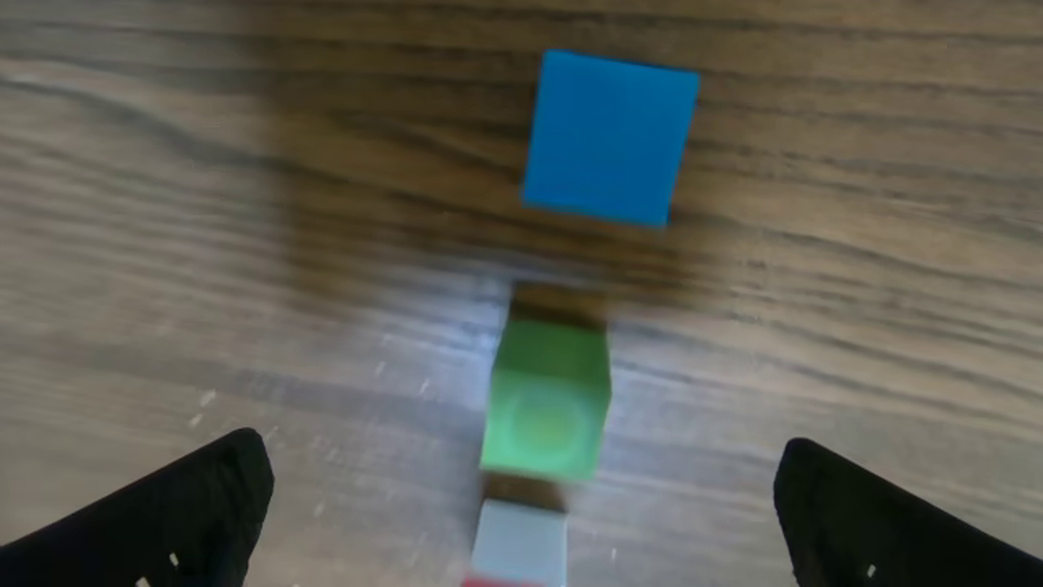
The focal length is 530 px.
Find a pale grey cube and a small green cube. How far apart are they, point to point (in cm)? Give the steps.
Pale grey cube: pixel (522, 543), depth: about 14.7 cm
Small green cube: pixel (550, 400), depth: about 11.2 cm
Gap across the image: about 4.7 cm
Depth gap = 14.7 - 11.2 = 3.5 cm
Total distance = sqrt(gap across the image^2 + depth gap^2) = sqrt(4.7^2 + 3.5^2) = 5.9 cm
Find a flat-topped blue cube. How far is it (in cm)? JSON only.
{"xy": [611, 134], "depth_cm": 9.1}
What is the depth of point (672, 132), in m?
0.090
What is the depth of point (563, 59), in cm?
8.7
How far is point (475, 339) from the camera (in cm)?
13.9
